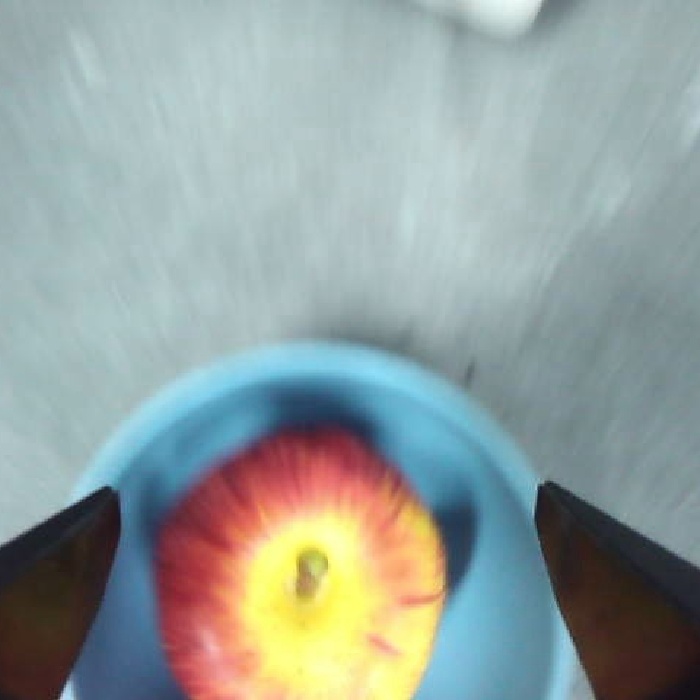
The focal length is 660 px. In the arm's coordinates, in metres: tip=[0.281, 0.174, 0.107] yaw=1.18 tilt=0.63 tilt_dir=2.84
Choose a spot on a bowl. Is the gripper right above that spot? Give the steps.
Bowl: pixel (492, 511)
Spot straight below the gripper: (337, 508)
Offset right in the image ≈ 0.039 m
Offset up in the image ≈ 0.000 m
Image right, in the arm's axes = (cos(yaw), sin(yaw)) = (cos(1.18), sin(1.18)) = (0.381, 0.925)
Image up, in the arm's axes = (-sin(yaw), cos(yaw)) = (-0.925, 0.381)
Move = offset right × image right + offset up × image up = 0.039 × (0.381, 0.925) + 0.000 × (-0.925, 0.381) = (0.015, 0.036) m
New position = tip + move = (0.281, 0.174) + (0.015, 0.036) = (0.296, 0.210) m
Length of the move = √(0.015² + 0.036²) = 0.039 m
Lined up (within 0.02 m)? 0.039 ≥ 0.02, so no
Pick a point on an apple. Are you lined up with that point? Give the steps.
Apple: pixel (305, 585)
Spot straight below the gripper: (337, 508)
Offset right in the image ≈ -0.007 m
Offset up in the image ≈ -0.017 m
Image right, in the arm's axes = (cos(yaw), sin(yaw)) = (cos(1.18), sin(1.18)) = (0.381, 0.925)
Image up, in the arm's axes = (-sin(yaw), cos(yaw)) = (-0.925, 0.381)
Move = offset right × image right + offset up × image up = -0.007 × (0.381, 0.925) + (-0.017) × (-0.925, 0.381) = (0.013, -0.013) m
New position = tip + move = (0.281, 0.174) + (0.013, -0.013) = (0.294, 0.161) m
Length of the move = √(0.013² + (-0.013)²) = 0.018 m
Lined up (within 0.02 m)? 0.018 < 0.02, so yes
